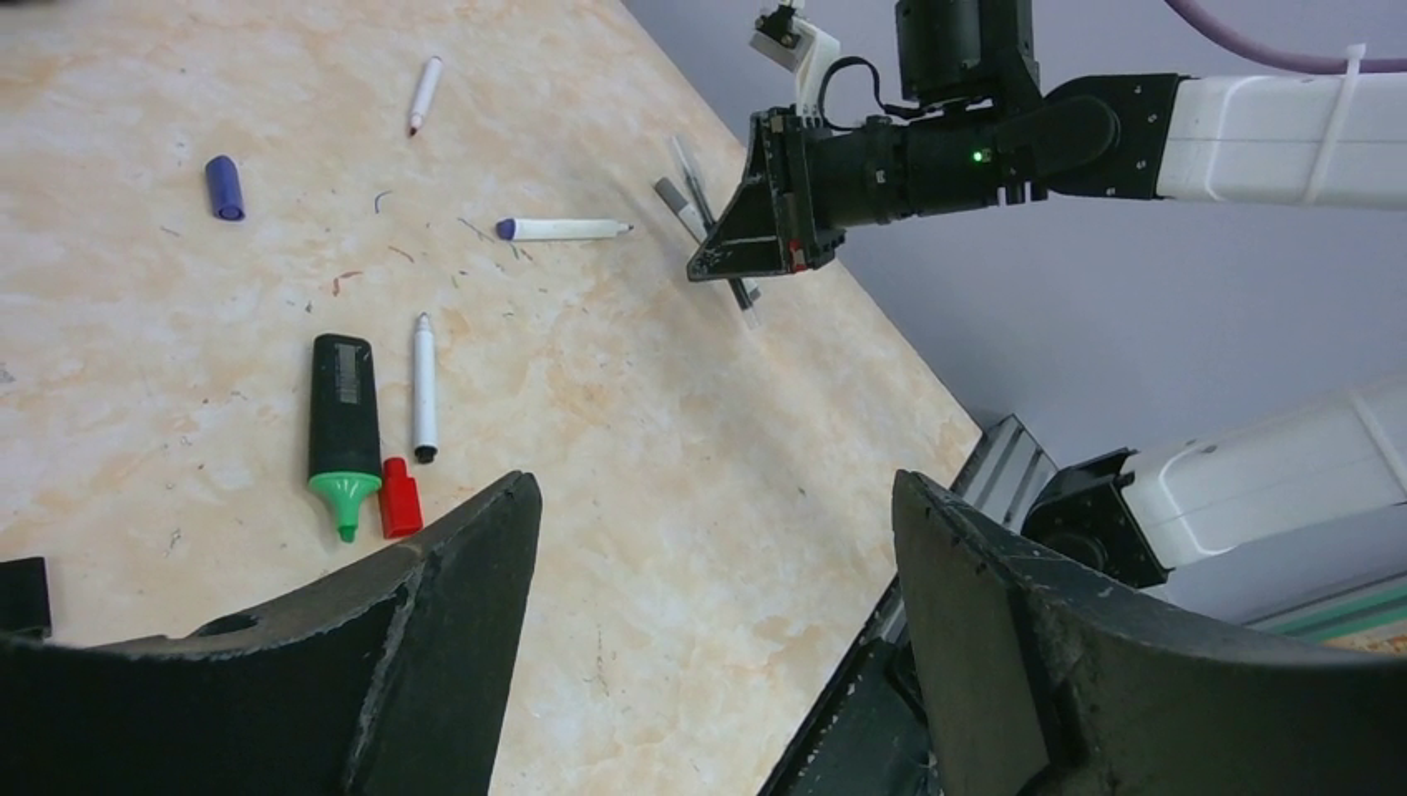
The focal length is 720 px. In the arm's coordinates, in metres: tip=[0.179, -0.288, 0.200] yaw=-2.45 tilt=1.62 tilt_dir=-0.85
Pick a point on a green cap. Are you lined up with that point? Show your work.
Green cap: at (344, 488)
Going straight down, the gripper lands at: (428, 741)
Offset right in the image ~ -0.061 m
Offset up in the image ~ 0.079 m
Image right, in the arm's axes = (cos(yaw), sin(yaw)) = (cos(-2.45), sin(-2.45)) = (-0.770, -0.638)
Image up, in the arm's axes = (-sin(yaw), cos(yaw)) = (0.638, -0.770)
Move = offset right * image right + offset up * image up = -0.061 * (-0.770, -0.638) + 0.079 * (0.638, -0.770) = (0.097, -0.022) m
Goal = tip + move = (0.179, -0.288) + (0.097, -0.022) = (0.276, -0.310) m
Distance to move = sqrt(0.097**2 + (-0.022)**2) = 0.099 m
Lined up (within 0.02 m)? 0.099 >= 0.02, so no
